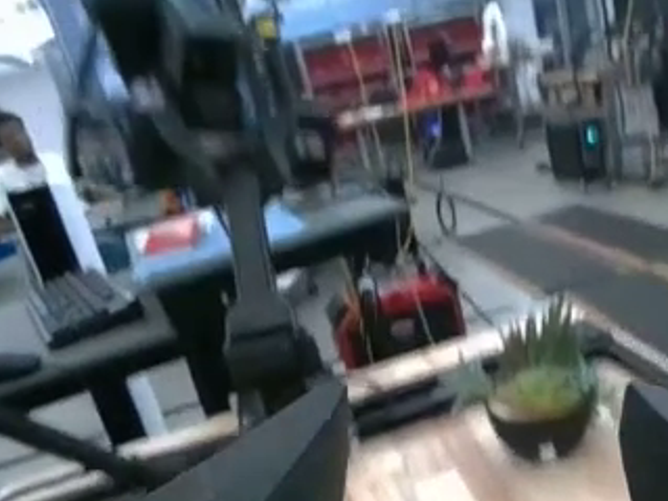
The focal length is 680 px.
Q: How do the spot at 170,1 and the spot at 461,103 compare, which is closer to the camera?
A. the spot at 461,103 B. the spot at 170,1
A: B.
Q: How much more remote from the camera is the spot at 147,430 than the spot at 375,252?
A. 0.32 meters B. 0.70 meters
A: B.
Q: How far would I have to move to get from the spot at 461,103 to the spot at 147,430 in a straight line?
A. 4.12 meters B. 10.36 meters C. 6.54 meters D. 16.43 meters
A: A.
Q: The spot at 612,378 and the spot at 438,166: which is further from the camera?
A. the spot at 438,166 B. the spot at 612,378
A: A.
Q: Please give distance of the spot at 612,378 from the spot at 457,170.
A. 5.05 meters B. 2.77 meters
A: A.
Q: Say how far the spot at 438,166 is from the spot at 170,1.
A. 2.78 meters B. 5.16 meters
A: B.
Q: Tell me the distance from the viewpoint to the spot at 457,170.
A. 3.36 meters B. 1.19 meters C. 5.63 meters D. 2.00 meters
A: C.
